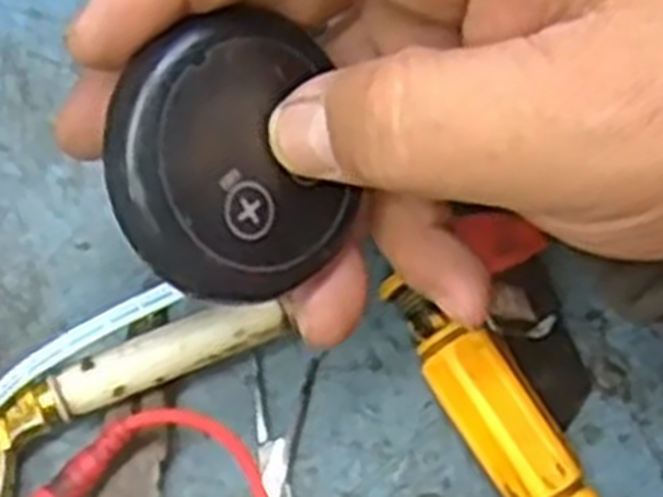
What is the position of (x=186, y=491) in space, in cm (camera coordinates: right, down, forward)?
(-3.8, 6.3, 31.1)

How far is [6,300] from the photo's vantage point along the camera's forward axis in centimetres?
32.0

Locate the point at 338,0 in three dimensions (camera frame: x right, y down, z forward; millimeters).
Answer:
(1, -50, 248)

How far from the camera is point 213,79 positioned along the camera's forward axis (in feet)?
0.76

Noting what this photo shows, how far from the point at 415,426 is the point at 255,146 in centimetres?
11.4

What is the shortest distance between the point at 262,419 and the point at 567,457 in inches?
3.06

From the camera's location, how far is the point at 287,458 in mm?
315

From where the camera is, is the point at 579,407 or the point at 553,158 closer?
the point at 553,158

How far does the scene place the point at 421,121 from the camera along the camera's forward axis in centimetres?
21.3

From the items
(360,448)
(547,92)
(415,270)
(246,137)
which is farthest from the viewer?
(360,448)

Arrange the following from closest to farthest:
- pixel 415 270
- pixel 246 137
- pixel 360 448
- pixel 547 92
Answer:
pixel 547 92 → pixel 246 137 → pixel 415 270 → pixel 360 448

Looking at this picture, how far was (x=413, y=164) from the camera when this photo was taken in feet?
0.71

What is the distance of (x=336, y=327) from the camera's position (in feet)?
0.84

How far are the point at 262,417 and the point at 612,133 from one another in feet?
0.47

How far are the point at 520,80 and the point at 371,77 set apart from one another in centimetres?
2.7

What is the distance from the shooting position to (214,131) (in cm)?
23.2

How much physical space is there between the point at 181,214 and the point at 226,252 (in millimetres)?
12

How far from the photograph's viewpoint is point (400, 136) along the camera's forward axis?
215mm

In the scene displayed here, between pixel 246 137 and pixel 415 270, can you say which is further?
pixel 415 270

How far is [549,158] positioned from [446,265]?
0.181ft

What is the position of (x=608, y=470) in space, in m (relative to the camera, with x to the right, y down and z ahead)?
(0.073, 0.059, 0.325)

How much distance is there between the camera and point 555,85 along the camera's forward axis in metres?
0.21

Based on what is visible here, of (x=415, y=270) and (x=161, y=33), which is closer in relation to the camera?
(x=161, y=33)
